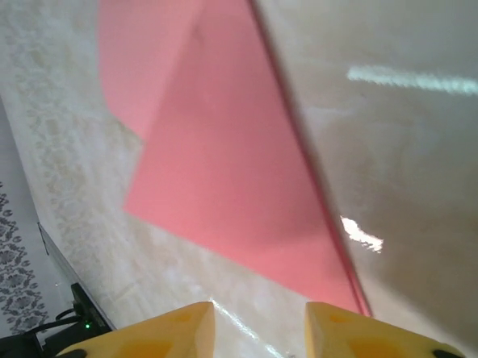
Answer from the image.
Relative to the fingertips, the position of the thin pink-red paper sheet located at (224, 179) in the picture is higher.
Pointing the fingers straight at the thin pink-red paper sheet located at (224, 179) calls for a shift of 0.015 m left and 0.019 m up.
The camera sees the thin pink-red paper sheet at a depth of 0.139 m.
